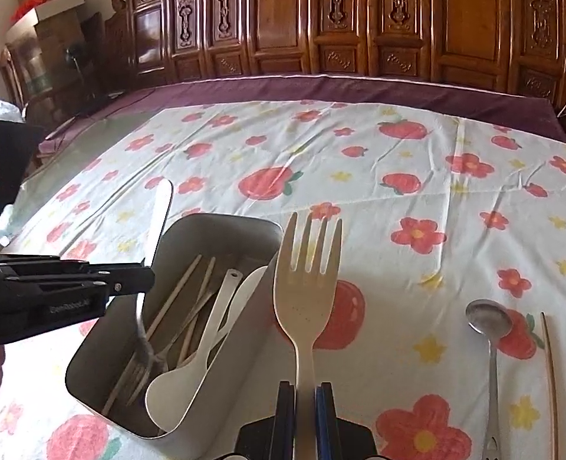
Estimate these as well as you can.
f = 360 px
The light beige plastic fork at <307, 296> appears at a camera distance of 0.159 meters.
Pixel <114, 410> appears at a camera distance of 0.256 meters.
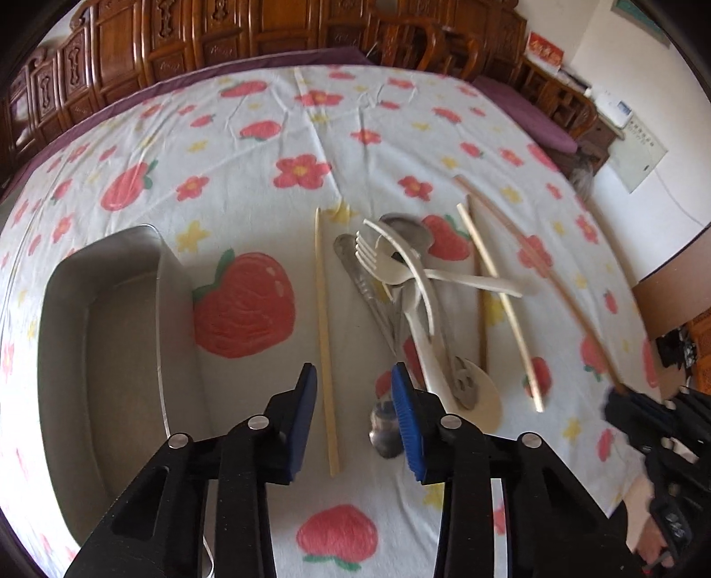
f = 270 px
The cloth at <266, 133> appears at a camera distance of 0.256 meters.
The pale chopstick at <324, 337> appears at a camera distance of 0.173 meters.
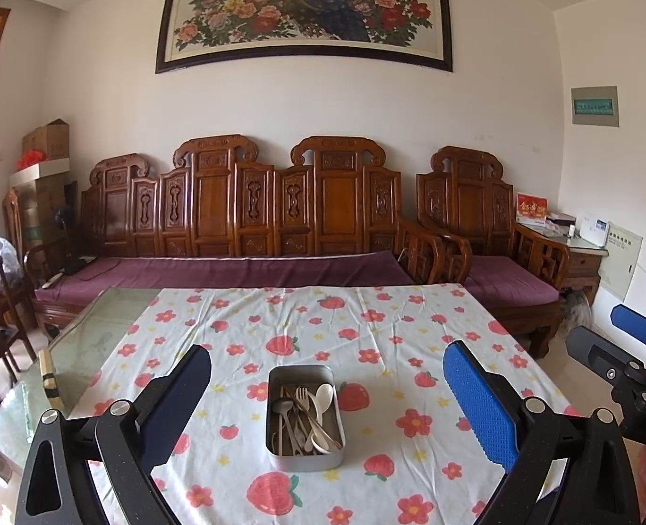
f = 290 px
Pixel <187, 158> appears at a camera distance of 1.478 meters.
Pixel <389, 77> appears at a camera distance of 1.394 meters.
